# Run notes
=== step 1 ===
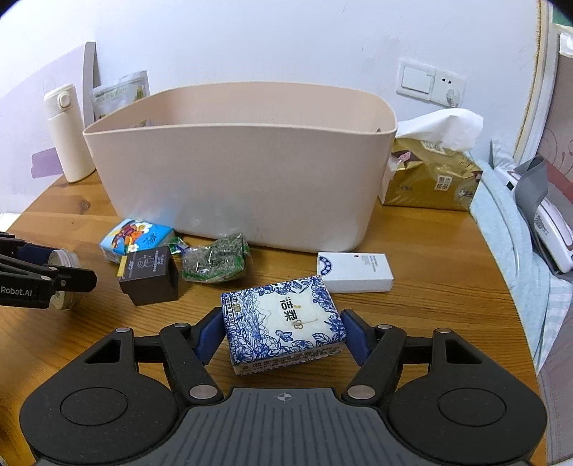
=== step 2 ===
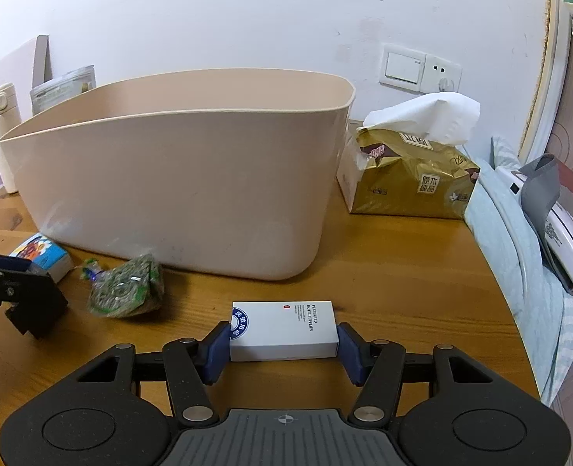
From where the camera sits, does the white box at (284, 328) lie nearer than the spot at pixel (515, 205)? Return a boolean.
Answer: true
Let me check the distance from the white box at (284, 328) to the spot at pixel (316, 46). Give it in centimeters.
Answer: roughly 53.2 centimeters
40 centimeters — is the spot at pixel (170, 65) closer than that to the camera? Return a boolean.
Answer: false
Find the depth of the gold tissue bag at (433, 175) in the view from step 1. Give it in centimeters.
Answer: roughly 26.2 centimeters
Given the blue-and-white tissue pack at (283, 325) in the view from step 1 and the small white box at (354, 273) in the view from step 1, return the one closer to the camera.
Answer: the blue-and-white tissue pack
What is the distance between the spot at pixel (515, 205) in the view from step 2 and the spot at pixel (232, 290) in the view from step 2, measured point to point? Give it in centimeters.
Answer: roughly 36.1 centimeters
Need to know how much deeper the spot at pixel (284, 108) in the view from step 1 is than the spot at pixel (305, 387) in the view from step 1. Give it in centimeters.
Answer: roughly 16.5 centimeters
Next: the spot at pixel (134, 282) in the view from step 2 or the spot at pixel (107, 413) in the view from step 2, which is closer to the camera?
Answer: the spot at pixel (107, 413) in the view from step 2
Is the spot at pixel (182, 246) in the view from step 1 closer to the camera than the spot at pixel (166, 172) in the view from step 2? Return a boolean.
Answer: false
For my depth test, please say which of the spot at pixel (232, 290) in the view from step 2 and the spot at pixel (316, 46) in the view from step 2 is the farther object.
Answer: the spot at pixel (316, 46) in the view from step 2
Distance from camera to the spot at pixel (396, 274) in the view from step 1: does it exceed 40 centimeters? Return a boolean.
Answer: false
